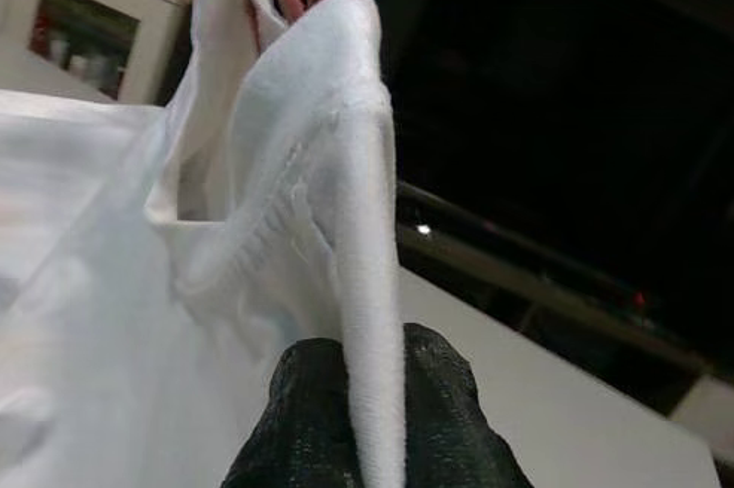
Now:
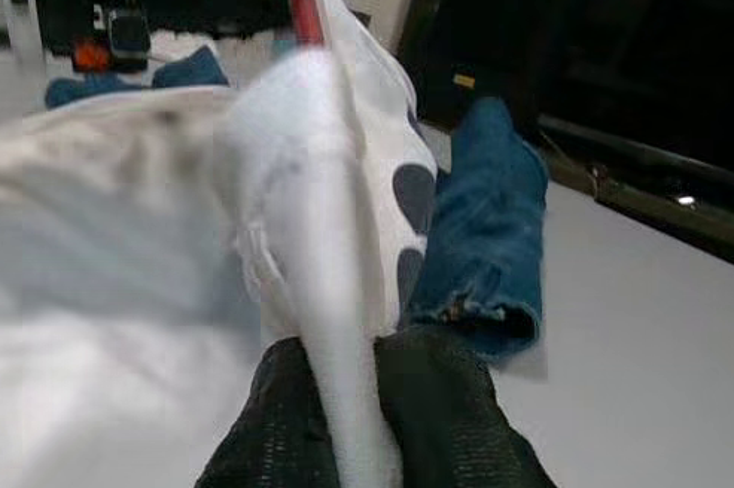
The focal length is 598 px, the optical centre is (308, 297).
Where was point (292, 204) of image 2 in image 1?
moved
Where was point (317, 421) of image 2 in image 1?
on the gripper
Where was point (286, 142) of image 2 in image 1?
moved
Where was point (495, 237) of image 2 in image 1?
hidden
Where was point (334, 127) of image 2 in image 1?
moved
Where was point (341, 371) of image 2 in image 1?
moved
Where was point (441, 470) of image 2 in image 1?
on the gripper
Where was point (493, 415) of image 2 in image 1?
on the gripper
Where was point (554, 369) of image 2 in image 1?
hidden
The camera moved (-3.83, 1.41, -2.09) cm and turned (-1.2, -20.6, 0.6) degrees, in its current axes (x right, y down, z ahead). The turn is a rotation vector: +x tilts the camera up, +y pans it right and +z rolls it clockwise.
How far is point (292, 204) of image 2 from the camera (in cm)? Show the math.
Same point in image 1: it moved, so can't triangulate
Depth by eye: about 8.7 cm
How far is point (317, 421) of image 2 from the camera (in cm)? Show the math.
Same point in image 1: it moves with the camera, so can't triangulate
Depth by eye: about 6.8 cm
